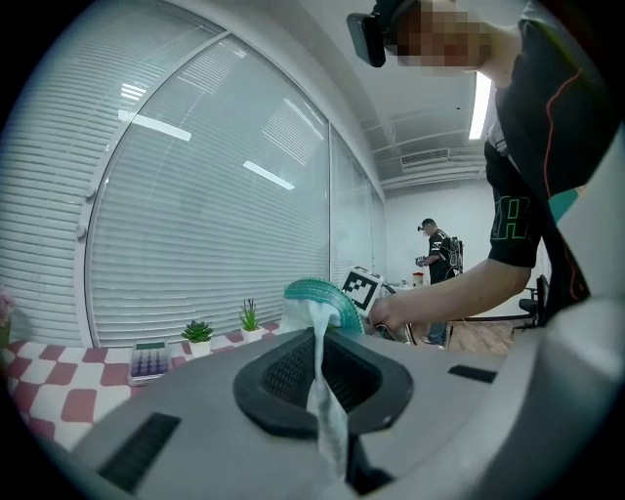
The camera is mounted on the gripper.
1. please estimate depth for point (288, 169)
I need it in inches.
27.5
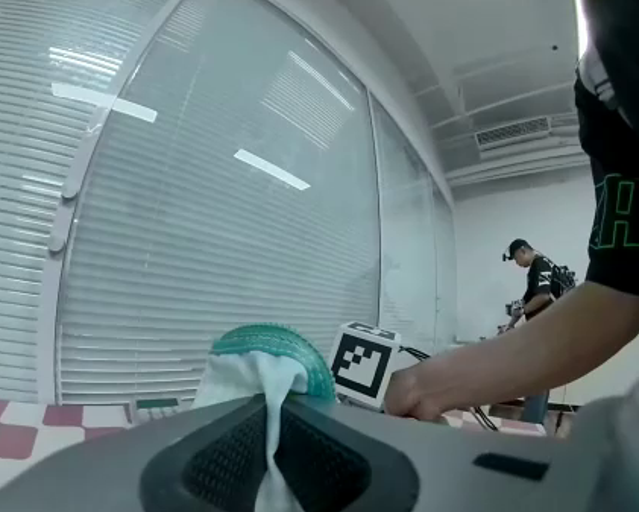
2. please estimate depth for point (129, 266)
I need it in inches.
13.3
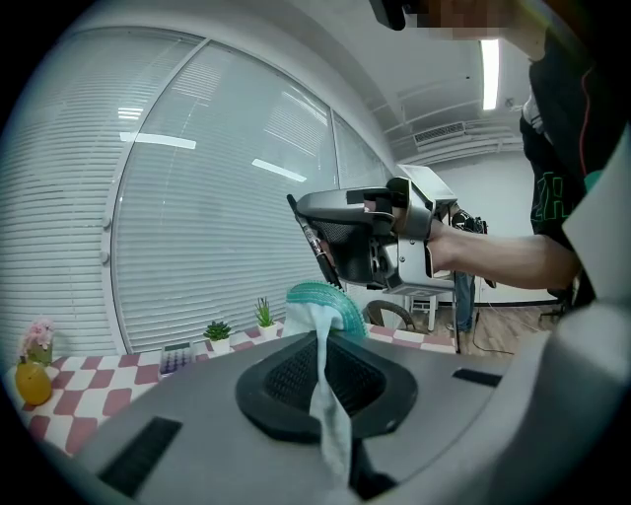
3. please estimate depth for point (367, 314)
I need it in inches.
41.3
